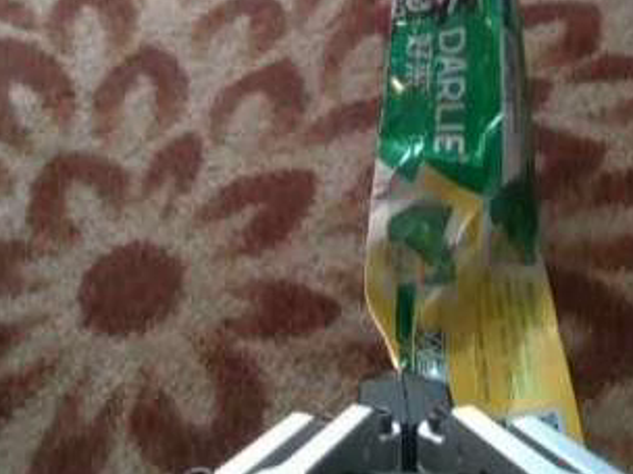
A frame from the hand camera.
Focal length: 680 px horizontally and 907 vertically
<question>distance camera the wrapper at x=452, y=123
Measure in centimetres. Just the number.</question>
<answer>27.3</answer>
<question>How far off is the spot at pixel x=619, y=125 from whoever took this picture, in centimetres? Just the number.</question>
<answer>31.8</answer>
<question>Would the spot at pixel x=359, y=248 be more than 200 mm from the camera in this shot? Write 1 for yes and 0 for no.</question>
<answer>1</answer>
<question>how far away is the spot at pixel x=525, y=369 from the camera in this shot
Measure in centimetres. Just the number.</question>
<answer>22.8</answer>
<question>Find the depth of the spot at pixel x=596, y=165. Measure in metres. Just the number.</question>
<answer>0.302</answer>
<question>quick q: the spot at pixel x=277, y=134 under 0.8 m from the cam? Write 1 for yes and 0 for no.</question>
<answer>1</answer>
